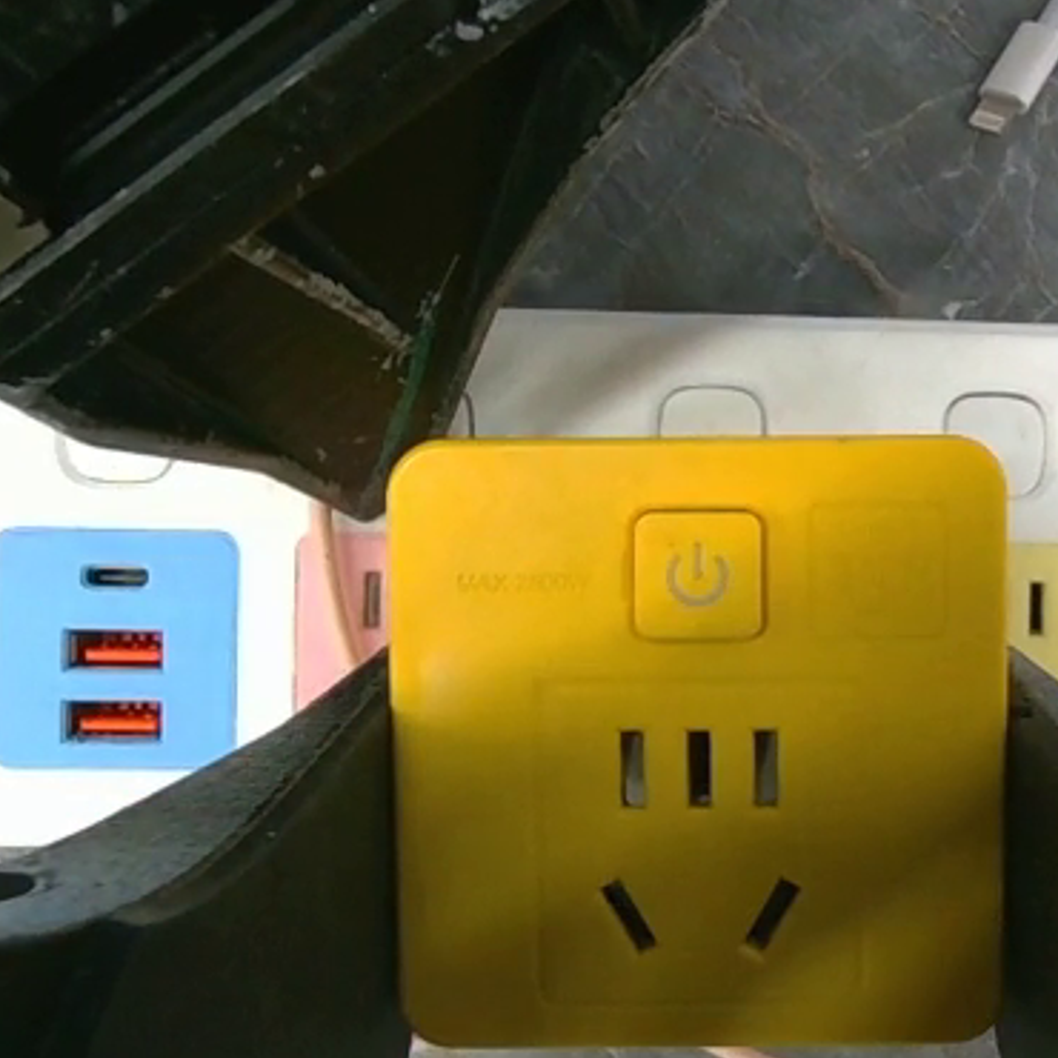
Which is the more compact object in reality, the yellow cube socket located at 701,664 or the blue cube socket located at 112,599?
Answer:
blue cube socket
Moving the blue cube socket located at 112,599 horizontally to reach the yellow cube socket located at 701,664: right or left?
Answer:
right
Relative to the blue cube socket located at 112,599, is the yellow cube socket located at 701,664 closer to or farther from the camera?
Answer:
closer
